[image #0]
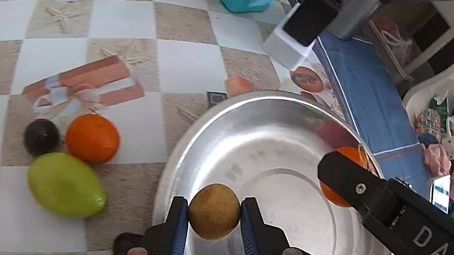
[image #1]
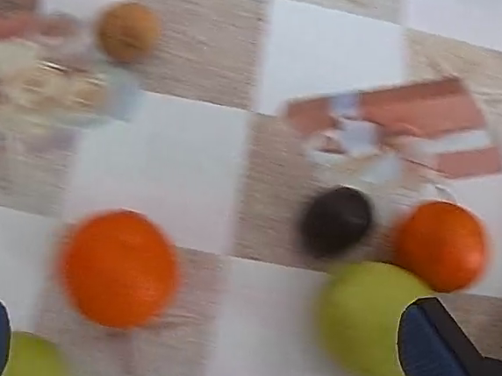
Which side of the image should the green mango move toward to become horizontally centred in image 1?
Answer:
left
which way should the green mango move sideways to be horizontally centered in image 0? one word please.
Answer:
right
